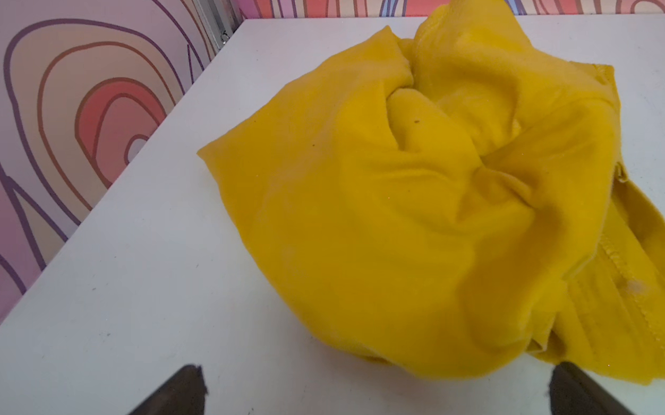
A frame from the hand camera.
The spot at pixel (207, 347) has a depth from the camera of 19.5 cm.
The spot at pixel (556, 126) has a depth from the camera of 12.0 cm.
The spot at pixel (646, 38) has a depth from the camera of 27.7 cm.
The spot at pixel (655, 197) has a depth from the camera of 19.0 cm.
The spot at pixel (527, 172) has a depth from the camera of 11.8 cm.
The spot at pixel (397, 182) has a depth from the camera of 13.9 cm.
